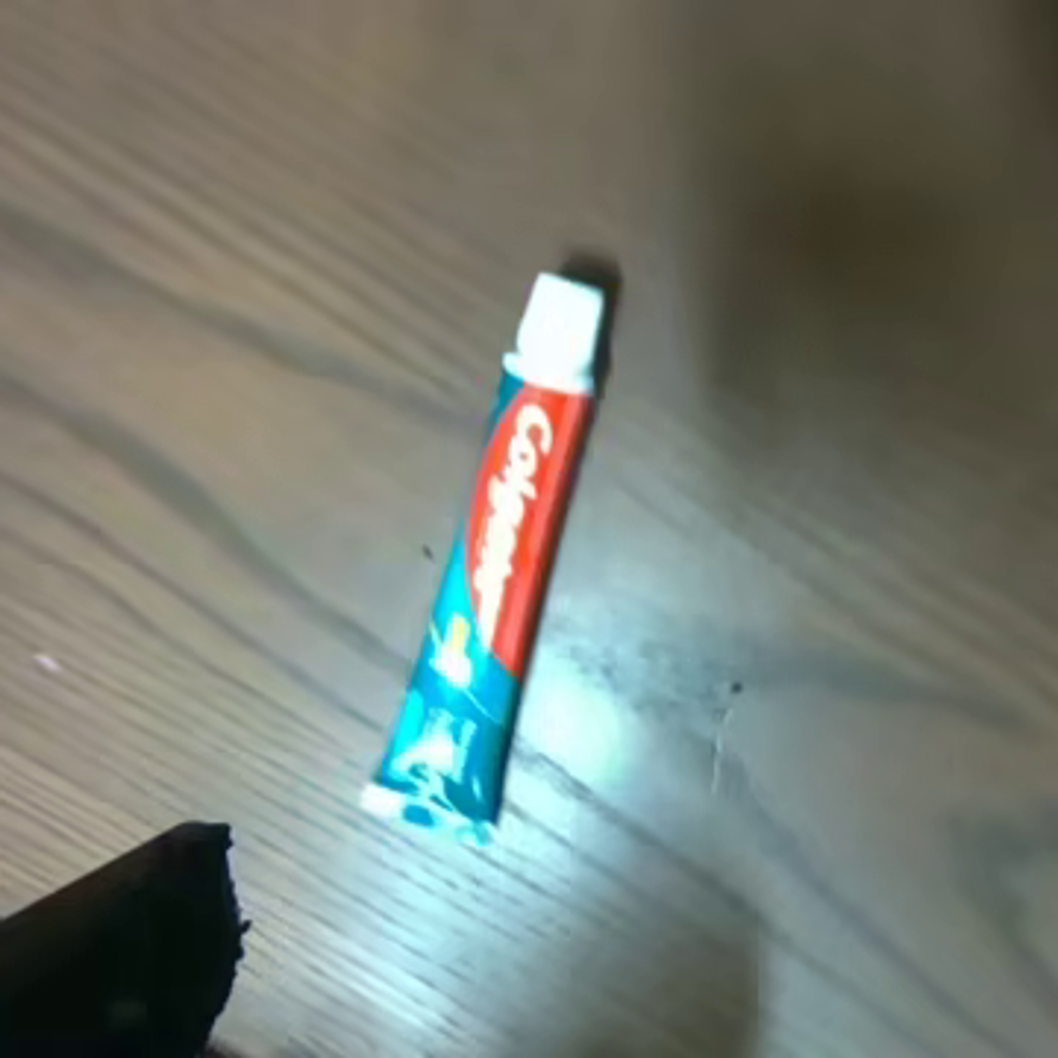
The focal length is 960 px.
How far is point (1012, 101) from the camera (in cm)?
21.7
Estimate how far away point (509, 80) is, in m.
0.229
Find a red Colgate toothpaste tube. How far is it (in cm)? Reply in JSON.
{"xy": [439, 777], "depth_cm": 24.3}
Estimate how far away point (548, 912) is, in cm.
26.0
